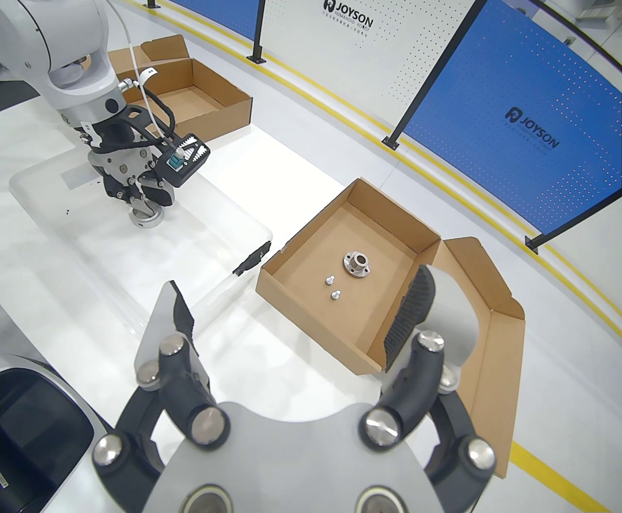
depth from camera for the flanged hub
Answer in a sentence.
The depth is 43.3cm.
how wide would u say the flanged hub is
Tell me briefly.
4.8cm wide.
